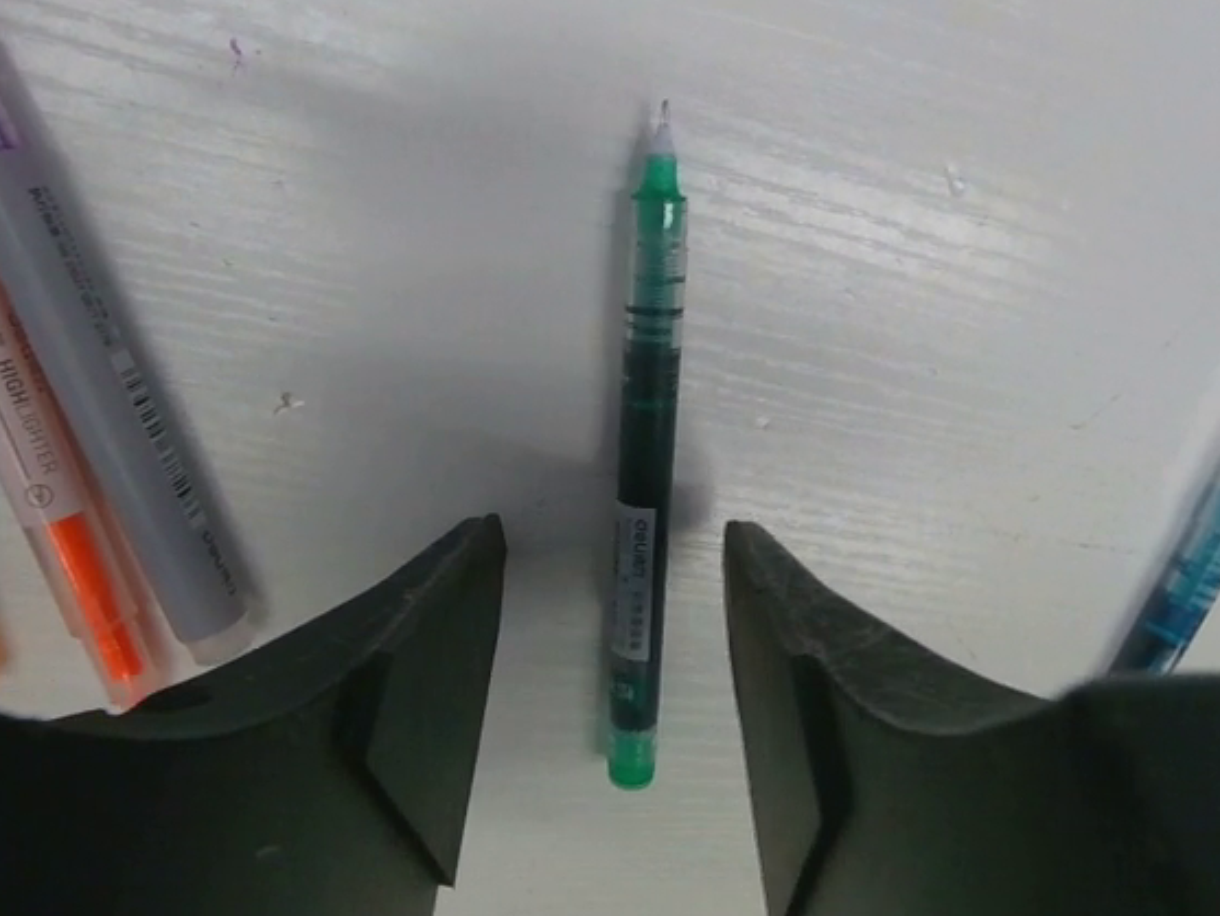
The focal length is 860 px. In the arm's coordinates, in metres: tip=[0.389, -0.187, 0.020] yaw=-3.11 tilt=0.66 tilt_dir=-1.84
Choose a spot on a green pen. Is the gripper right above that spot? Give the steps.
Green pen: pixel (653, 310)
Spot straight below the gripper: (609, 533)
Offset right in the image ~ 0.007 m
Offset up in the image ~ 0.039 m
Image right, in the arm's axes = (cos(yaw), sin(yaw)) = (cos(-3.11), sin(-3.11)) = (-1.000, -0.032)
Image up, in the arm's axes = (-sin(yaw), cos(yaw)) = (0.032, -1.000)
Move = offset right * image right + offset up * image up = 0.007 * (-1.000, -0.032) + 0.039 * (0.032, -1.000) = (-0.006, -0.039) m
New position = tip + move = (0.389, -0.187) + (-0.006, -0.039) = (0.383, -0.226) m
Distance to move = sqrt((-0.006)**2 + (-0.039)**2) = 0.039 m
Lined up (within 0.02 m)? 0.039 >= 0.02, so no
